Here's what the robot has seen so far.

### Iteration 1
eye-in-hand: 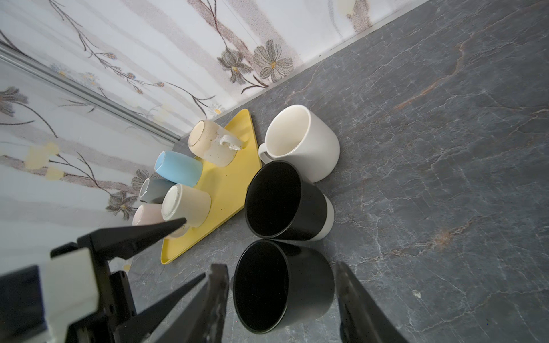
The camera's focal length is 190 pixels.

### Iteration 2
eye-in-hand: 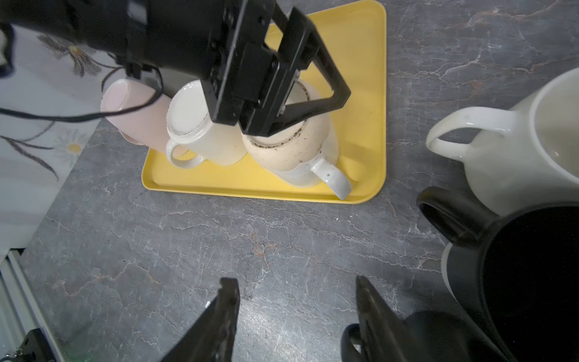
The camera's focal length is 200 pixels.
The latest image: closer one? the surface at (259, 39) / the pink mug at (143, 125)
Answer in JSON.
{"result": "surface at (259, 39)"}

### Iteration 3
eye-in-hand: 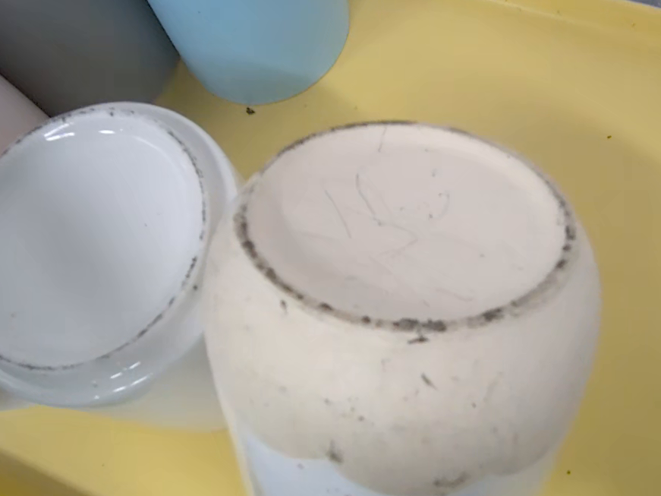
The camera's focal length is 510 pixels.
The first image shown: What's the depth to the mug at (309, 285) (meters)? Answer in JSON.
{"result_m": 0.206}
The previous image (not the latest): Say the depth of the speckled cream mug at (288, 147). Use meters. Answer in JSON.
{"result_m": 0.170}
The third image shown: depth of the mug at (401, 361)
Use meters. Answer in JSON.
{"result_m": 0.080}
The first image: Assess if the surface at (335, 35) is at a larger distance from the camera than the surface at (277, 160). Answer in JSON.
{"result": true}
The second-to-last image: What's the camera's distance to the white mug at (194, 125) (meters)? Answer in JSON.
{"result_m": 0.234}
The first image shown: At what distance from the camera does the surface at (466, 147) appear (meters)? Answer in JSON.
{"result_m": 0.213}
